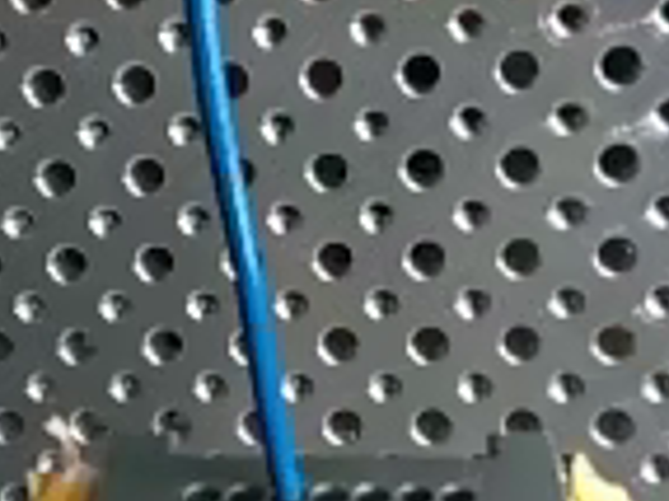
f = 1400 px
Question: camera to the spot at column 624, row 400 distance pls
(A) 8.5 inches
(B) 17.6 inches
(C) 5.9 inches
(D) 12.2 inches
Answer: (D)

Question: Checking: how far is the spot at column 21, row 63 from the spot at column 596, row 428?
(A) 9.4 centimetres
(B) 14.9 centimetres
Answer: (B)

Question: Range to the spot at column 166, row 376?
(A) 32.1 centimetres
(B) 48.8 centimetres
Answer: (A)

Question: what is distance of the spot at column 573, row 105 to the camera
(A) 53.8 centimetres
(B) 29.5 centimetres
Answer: (B)

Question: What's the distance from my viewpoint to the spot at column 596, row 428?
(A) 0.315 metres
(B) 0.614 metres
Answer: (A)

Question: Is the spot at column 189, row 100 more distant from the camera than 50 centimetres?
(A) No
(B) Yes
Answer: (A)

